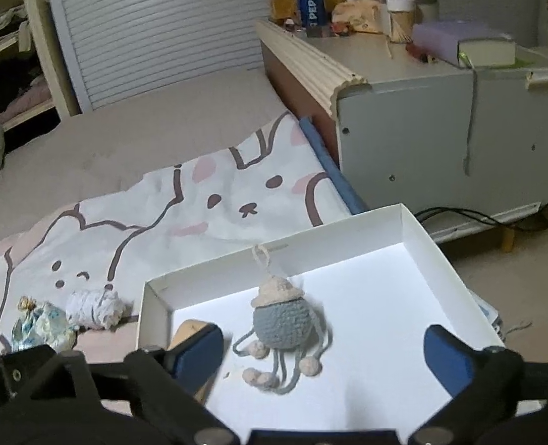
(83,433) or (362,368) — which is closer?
(83,433)

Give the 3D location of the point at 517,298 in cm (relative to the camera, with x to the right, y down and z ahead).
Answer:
(41.9, 13.2, 54.0)

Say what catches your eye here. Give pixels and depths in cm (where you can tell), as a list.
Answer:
- Pepsi can (312,6): 72.3 cm
- wooden block (190,331)
- bedside cabinet (445,130): 43.3 cm
- grey crochet doll (281,319): 29.1 cm
- blue-patterned pouch (42,324): 37.5 cm
- white box (440,261): 28.8 cm

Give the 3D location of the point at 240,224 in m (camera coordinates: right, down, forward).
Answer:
(-0.040, 0.002, 0.455)

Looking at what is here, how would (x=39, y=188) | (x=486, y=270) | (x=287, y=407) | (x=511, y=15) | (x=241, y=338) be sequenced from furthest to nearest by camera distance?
(x=511, y=15) → (x=39, y=188) → (x=486, y=270) → (x=241, y=338) → (x=287, y=407)

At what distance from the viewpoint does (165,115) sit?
0.890 meters

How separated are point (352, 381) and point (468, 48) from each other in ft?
1.329

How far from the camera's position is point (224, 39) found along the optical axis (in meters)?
1.055

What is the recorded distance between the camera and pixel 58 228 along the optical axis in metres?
0.572

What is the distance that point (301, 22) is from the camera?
0.764m

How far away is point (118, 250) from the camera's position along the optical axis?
0.475 m

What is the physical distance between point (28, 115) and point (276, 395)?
124.5 cm

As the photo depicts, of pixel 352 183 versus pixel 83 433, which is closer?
pixel 83 433

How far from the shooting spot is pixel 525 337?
48.1cm

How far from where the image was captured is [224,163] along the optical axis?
570 mm

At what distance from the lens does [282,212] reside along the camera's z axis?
0.447 m

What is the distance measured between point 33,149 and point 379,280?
1103mm

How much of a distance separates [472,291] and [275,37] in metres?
0.643
